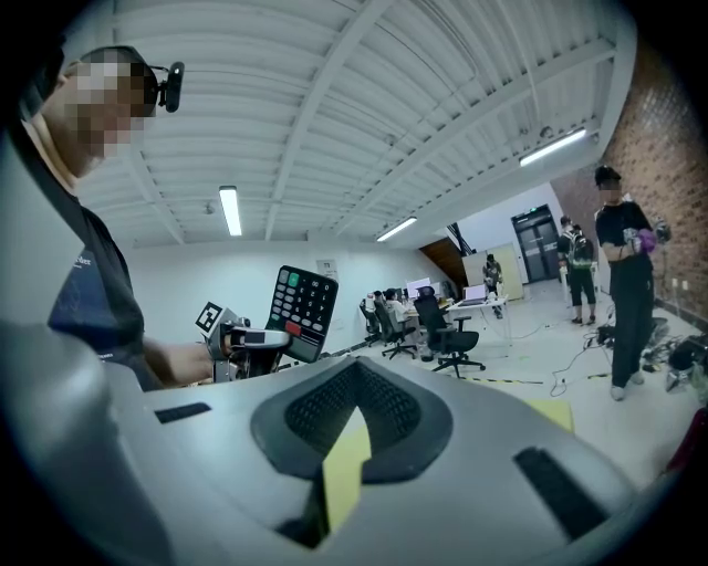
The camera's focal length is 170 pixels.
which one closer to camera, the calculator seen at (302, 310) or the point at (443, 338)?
The calculator seen at (302, 310)
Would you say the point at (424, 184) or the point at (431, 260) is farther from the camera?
The point at (431, 260)
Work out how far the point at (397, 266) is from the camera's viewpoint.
16.3 ft
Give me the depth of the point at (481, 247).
18.5 ft
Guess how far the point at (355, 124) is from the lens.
4.6 ft
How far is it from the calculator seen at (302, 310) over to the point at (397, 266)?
16.1 ft
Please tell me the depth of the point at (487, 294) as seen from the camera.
6.7 ft
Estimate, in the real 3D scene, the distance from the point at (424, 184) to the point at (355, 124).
5.9 ft
